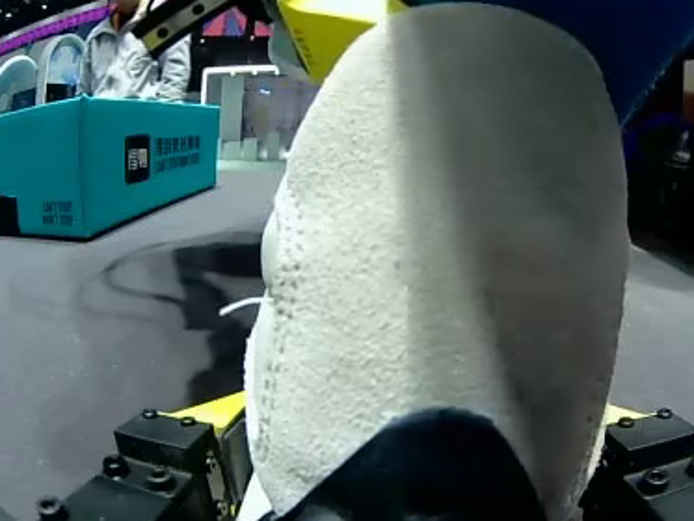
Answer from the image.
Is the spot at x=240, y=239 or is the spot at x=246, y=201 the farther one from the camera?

The spot at x=246, y=201.

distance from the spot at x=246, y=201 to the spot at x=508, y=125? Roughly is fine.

Approximately 53 cm.

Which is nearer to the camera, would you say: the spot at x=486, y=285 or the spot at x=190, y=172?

The spot at x=486, y=285.

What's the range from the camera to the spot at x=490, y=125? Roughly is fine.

Approximately 5 cm.

